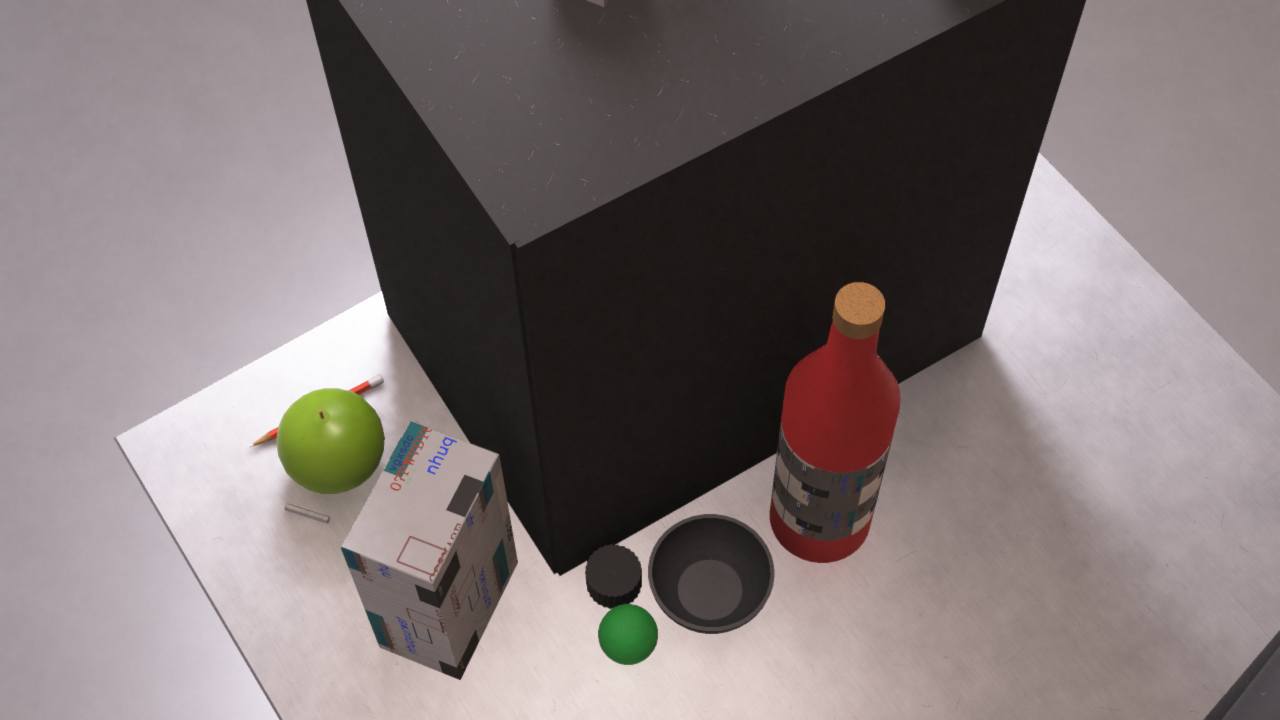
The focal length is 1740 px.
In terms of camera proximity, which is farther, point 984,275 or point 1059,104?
point 1059,104

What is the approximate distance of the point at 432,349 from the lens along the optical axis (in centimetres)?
128.1

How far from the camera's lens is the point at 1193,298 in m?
2.198

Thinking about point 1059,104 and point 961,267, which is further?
point 1059,104

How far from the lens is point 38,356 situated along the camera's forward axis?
2.172 m

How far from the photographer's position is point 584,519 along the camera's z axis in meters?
1.223

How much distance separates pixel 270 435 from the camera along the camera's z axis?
133.1 centimetres

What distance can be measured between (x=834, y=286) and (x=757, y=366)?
79mm

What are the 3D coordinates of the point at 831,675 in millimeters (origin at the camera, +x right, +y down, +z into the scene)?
(137, 225, 1238)

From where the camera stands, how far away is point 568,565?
4.172ft

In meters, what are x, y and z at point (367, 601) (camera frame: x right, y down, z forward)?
(-0.184, 0.163, 1.171)

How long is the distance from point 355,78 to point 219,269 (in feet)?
4.061

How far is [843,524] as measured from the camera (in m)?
1.226

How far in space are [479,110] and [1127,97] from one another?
5.292ft

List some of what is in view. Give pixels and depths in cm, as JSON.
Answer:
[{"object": "box", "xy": [433, 549], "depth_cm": 109.7}]

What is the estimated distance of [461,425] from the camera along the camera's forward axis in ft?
4.365

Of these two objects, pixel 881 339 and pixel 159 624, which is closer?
pixel 881 339

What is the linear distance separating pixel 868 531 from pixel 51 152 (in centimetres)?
147.6
